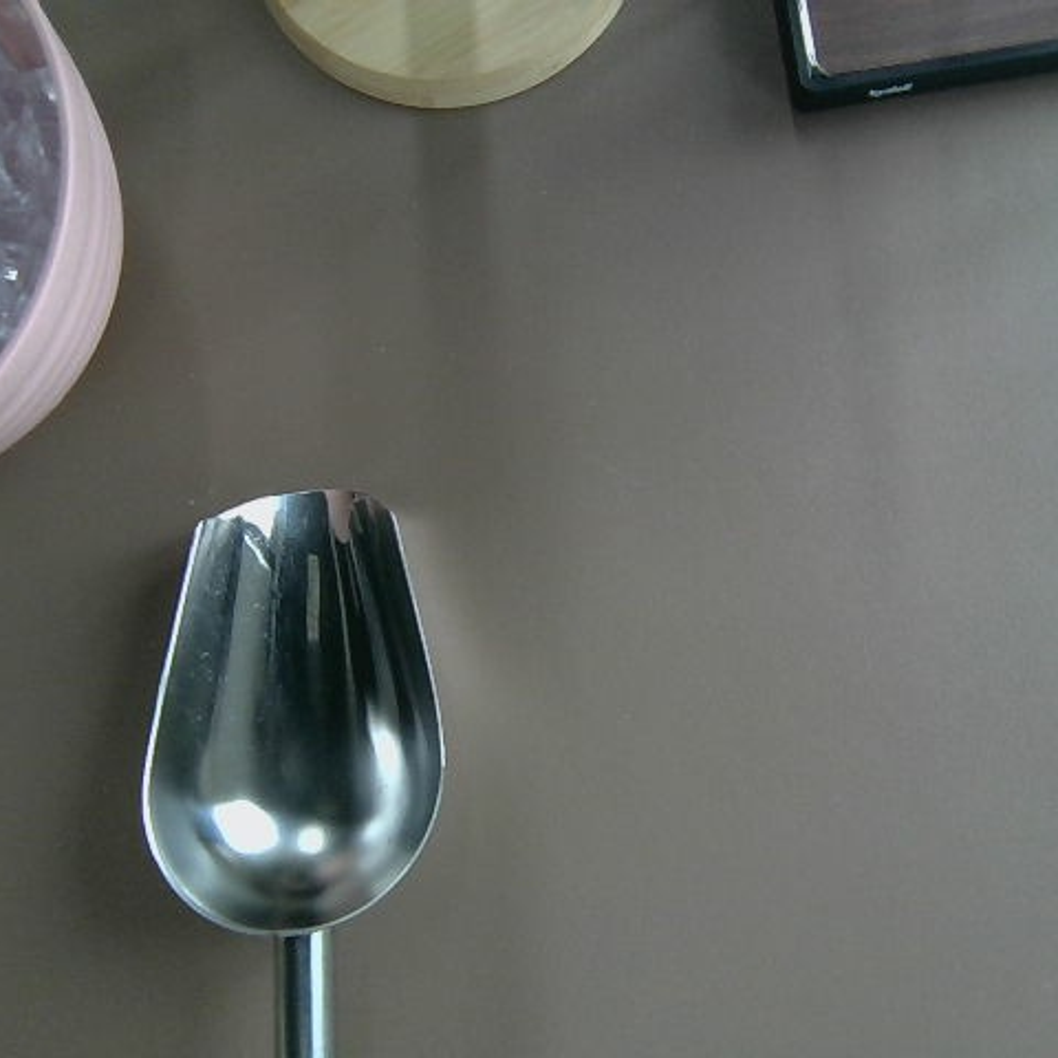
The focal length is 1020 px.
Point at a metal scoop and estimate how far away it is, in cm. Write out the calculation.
Location: (296, 759)
Edge pixels: (151, 744), (437, 797)
Size in the image = sqrt((437 - 151)^2 + (797 - 744)^2) = 291 px
Physical size: about 9.6 cm
Distance from the camera = focal length * physical size / size in the image = 1020 * 9.6 / 291 = 33.6 cm
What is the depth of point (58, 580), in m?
0.37
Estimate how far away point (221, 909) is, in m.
0.32
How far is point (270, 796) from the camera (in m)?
0.34
